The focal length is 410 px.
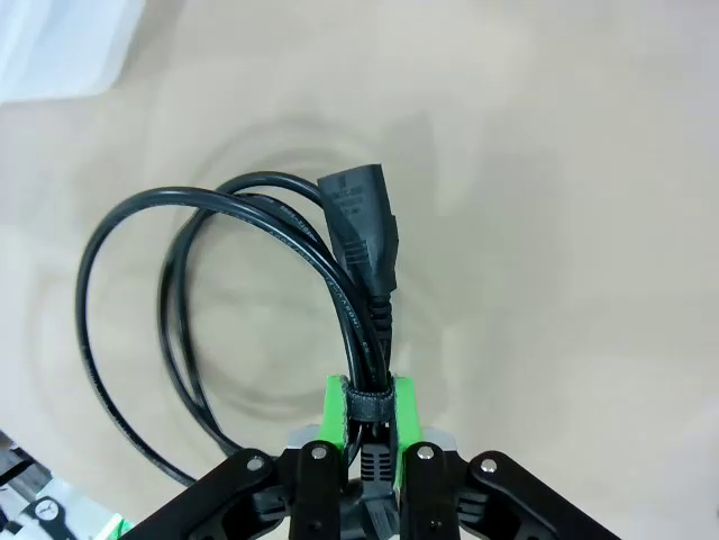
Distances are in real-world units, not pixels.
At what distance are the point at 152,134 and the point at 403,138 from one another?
0.477 ft

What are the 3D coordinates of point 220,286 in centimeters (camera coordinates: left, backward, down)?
(7.9, -21.9, 0.4)

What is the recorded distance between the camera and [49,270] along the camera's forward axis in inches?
9.78

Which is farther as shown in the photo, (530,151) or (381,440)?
(530,151)

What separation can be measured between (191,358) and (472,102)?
0.693ft

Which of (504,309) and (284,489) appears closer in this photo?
(284,489)

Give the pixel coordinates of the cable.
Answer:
(184,327)

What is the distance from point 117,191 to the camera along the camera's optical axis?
0.718 ft

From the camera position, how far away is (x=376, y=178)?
0.125m

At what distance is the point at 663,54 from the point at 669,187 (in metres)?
0.071

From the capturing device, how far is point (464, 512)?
9.0 cm

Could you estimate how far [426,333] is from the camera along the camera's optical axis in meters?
0.202

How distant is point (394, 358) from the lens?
0.683 ft

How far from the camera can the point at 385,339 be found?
0.141m

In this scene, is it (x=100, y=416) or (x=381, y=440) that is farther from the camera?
(x=100, y=416)

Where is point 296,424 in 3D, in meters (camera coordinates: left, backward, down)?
(0.039, -0.232, 0.088)

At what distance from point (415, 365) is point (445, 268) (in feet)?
0.176

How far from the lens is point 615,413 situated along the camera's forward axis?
19.2cm
